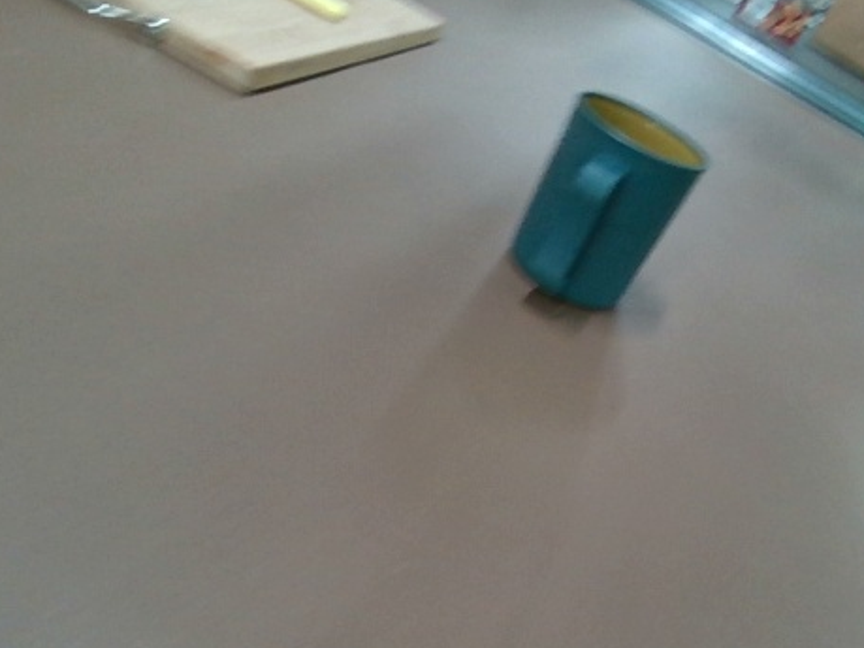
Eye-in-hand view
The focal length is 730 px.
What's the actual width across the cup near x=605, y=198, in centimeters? I'd put it at 7.3 cm.
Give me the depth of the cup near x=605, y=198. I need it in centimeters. Roughly 36.6 cm.
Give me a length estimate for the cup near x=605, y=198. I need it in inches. 5.0 in, roughly.
